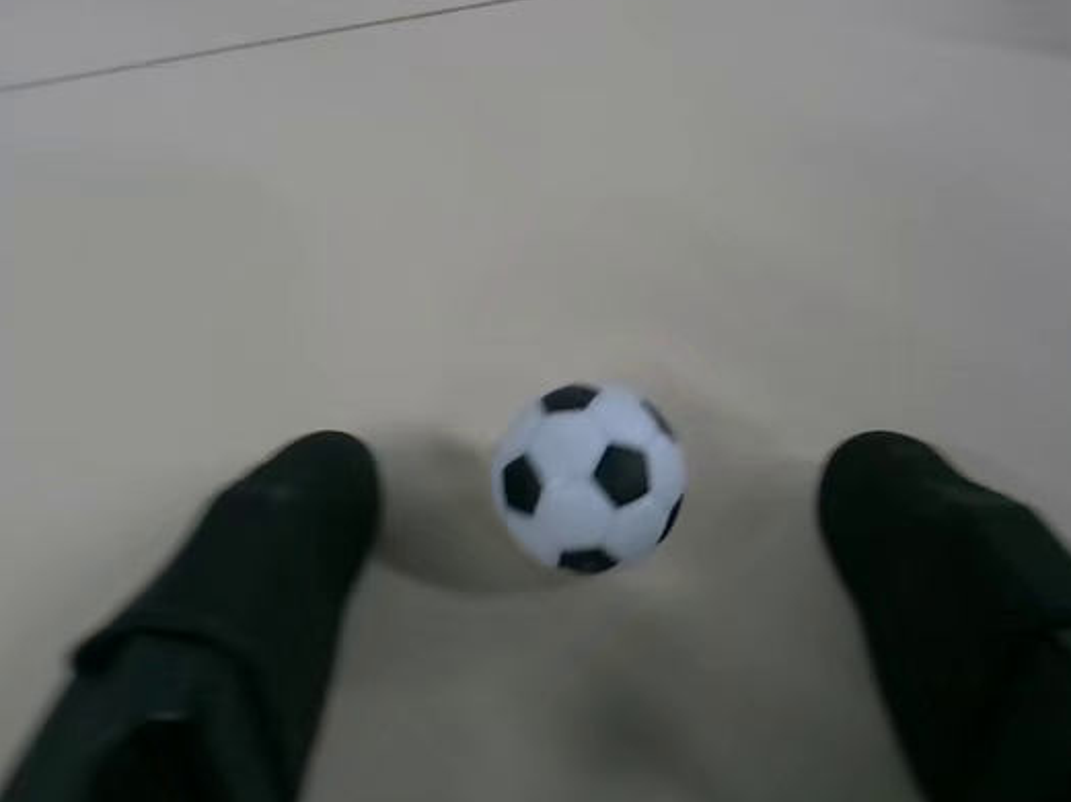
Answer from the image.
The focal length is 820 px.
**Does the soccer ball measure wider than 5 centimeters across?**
no

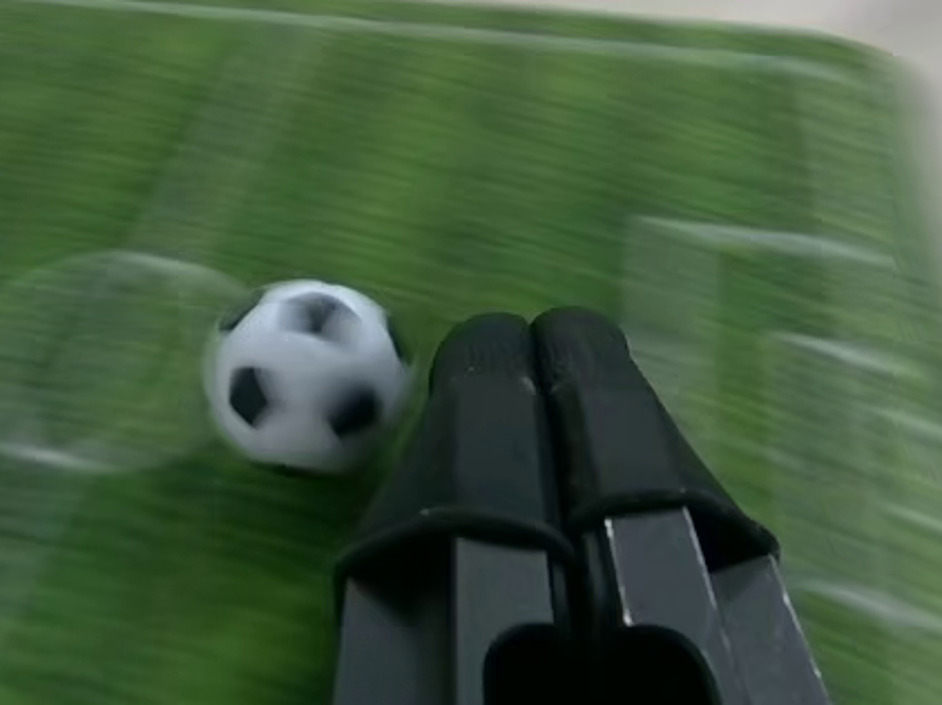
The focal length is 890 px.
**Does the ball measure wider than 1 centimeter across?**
yes

